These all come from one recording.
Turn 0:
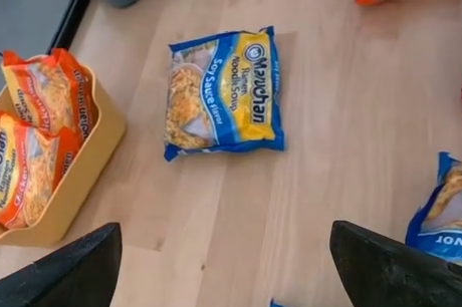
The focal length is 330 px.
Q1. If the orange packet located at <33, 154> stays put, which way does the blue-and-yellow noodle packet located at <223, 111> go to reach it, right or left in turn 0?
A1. Left.

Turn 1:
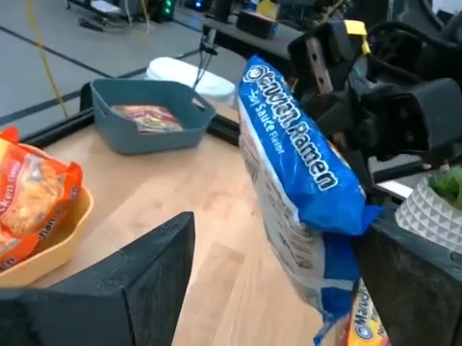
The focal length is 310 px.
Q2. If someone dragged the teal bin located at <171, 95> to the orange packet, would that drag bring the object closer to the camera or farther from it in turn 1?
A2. Closer.

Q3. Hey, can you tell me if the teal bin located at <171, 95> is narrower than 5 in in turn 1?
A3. Nope.

